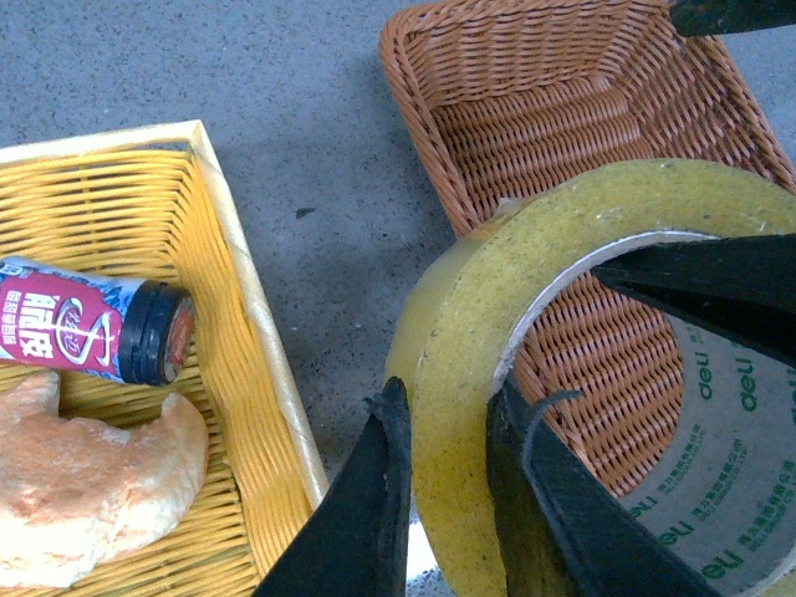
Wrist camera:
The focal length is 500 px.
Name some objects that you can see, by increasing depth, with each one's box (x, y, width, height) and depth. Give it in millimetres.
purple snack canister: [0, 256, 194, 130], 207 mm
yellow basket: [0, 122, 326, 474], 250 mm
brown wicker basket: [379, 0, 417, 495], 358 mm

